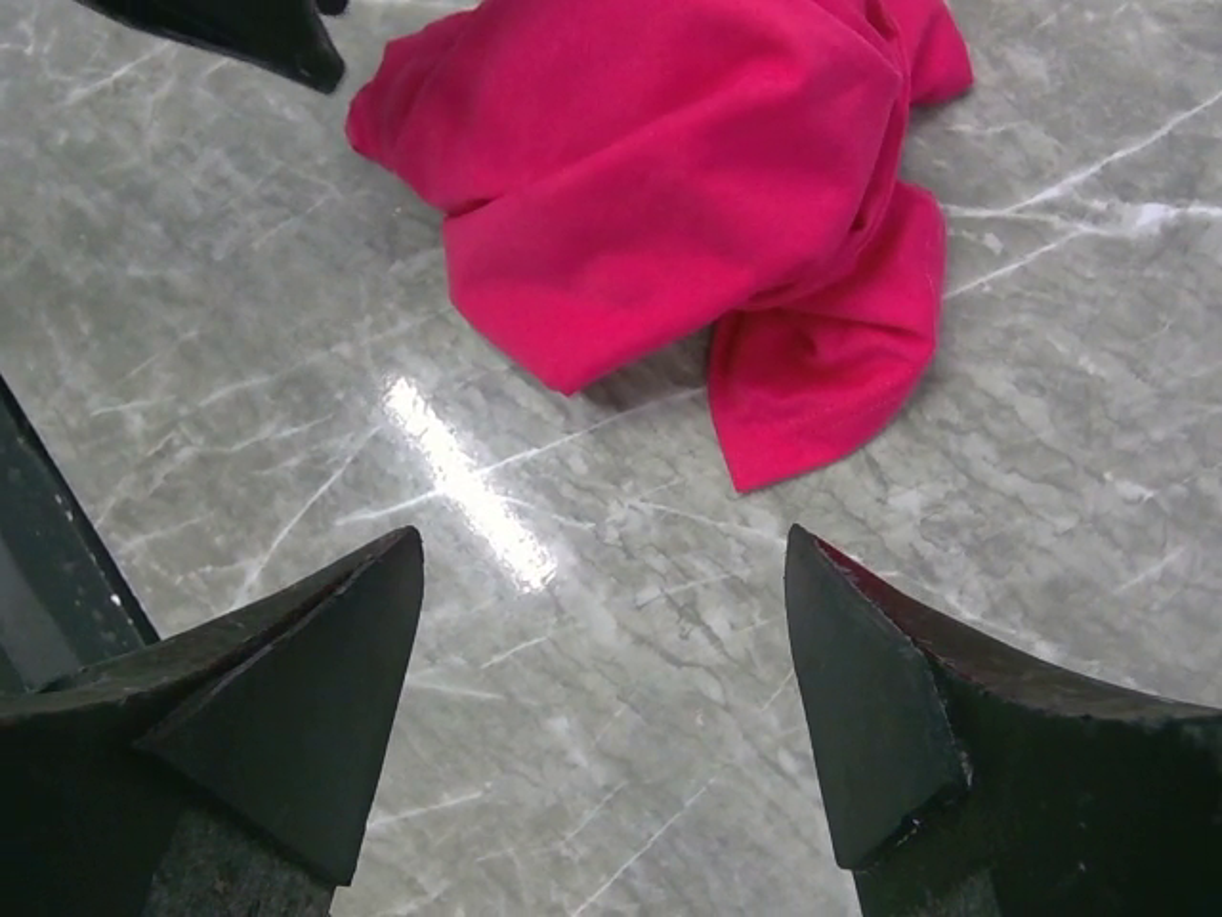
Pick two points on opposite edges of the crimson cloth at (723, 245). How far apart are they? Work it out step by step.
Real span ~ 19.3 cm
Edge pixels: (445, 245), (944, 245)
Span in the image = 944 - 445 = 499 px
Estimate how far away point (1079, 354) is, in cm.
27.9
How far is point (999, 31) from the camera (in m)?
0.301
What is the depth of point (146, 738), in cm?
6.5
